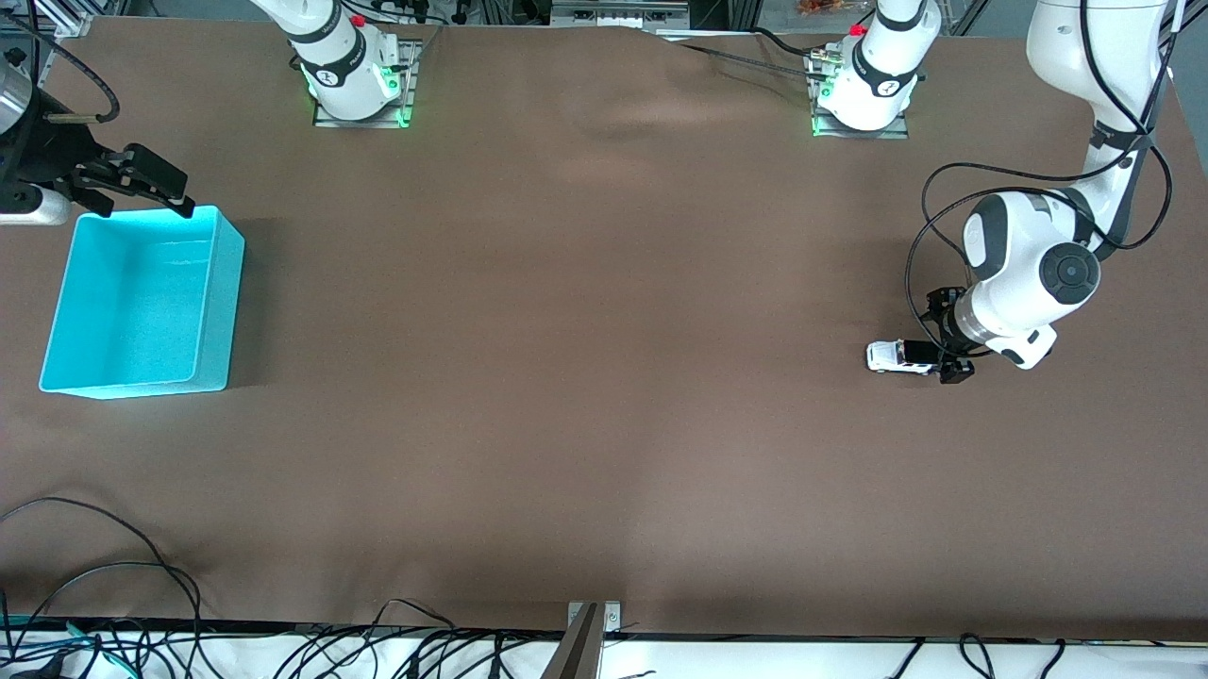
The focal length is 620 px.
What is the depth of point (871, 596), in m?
0.967
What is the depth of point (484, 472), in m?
1.031
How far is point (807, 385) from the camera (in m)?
1.077
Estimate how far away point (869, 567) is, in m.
0.981
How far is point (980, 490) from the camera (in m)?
1.019
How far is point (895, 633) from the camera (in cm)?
95.4
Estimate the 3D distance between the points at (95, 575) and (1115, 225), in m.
1.533
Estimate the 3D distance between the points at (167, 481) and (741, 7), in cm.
206.2
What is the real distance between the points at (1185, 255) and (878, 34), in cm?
72.7
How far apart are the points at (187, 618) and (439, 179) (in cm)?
84.6
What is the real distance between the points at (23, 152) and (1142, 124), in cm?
109.6
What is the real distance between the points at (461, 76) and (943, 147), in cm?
99.3
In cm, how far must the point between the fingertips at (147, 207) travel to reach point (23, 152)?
15.8
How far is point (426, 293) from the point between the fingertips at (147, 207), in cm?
49.7
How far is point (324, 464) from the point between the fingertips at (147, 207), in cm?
50.6
